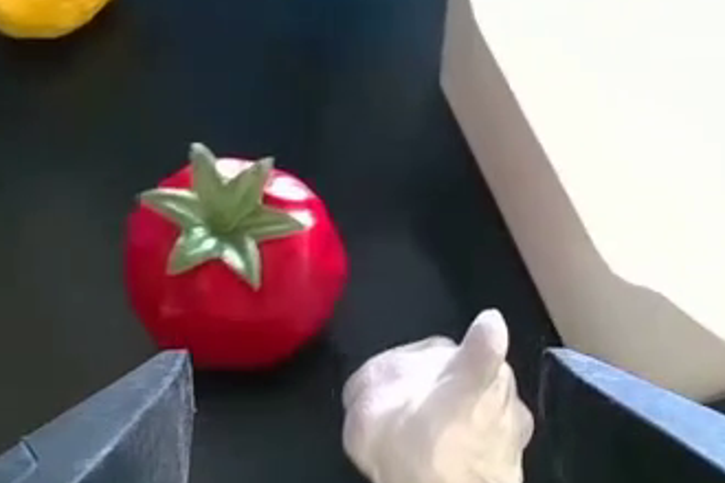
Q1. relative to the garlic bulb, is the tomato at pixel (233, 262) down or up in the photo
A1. up

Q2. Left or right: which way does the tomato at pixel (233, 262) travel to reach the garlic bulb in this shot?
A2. right

